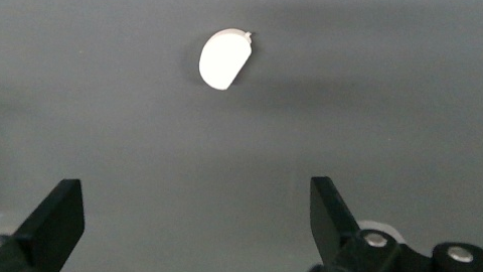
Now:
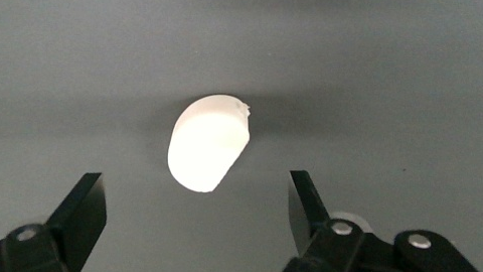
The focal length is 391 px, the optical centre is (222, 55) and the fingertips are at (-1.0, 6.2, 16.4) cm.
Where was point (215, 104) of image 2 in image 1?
[231, 31]
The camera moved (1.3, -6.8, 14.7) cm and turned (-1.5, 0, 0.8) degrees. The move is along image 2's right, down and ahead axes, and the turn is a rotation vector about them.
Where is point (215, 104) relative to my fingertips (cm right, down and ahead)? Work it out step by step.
Match in image 1: (231, 31)
Lens distortion: small
Corrected for the turn = (231, 31) rotated by (1.5, 0, -0.8) degrees = (231, 21)
Parallax in y = 21 - 104 = -83 px
Pixels from centre = 21 - 55 = -34 px
Depth = (focal length · move down - pixels from centre · move ahead) / parallax = (391 · (-6.8) - (-34) · 14.7) / (-83) = (-2658.8 - (-499.8)) / (-83) = -2159 / (-83) = 26.0 cm
Right of the camera = (x - centre x) · depth / focal length = (215 - 222) · 26.0 / 391 = -0.5 cm
Down from the camera = (y - centre y) · depth / focal length = (104 - 55) · 26.0 / 391 = 3.3 cm
From the fingertips = (right, down, depth) - fingertips = (-0.5, 3.3, 26.0) - (-1.0, 6.2, 16.4) = (0.5, -2.9, 9.6) cm
If I closed now, would that point be between the fingertips? no
